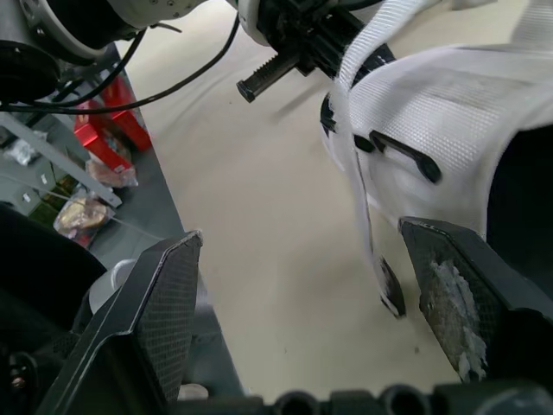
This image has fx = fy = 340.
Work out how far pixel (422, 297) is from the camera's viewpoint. 9.3 cm
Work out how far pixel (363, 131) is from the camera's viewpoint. 13.6 cm
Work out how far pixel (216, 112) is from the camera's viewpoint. 30.1 cm
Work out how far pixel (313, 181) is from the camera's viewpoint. 21.3 cm
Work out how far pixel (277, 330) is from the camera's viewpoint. 16.5 cm
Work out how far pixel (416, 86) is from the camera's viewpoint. 12.6 cm
